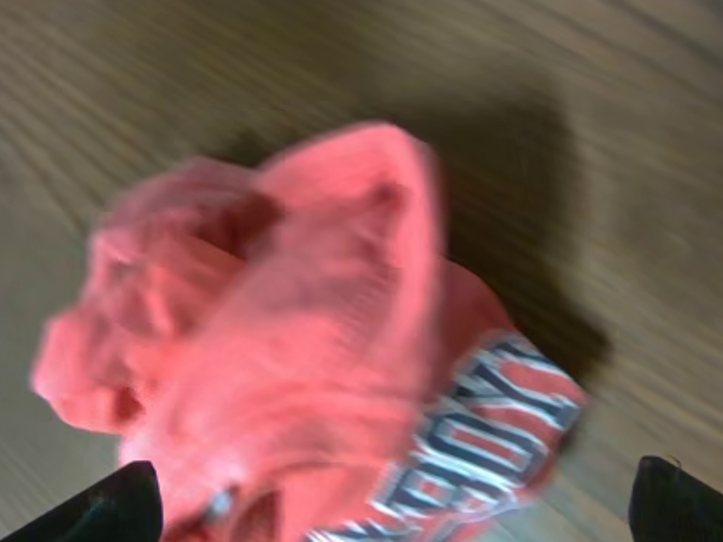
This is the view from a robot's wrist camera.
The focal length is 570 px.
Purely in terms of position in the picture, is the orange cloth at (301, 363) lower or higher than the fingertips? higher
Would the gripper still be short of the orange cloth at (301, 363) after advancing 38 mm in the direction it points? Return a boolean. true
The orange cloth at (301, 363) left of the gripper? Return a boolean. true
